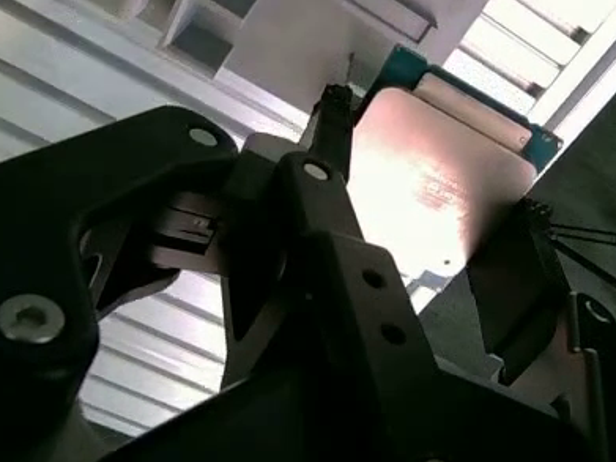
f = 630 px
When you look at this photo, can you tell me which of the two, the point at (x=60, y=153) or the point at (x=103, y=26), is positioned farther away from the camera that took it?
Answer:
point at (x=103, y=26)
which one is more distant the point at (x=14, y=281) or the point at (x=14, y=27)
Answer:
point at (x=14, y=27)
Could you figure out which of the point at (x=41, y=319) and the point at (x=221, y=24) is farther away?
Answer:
point at (x=221, y=24)
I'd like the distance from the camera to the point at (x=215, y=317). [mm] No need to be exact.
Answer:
501
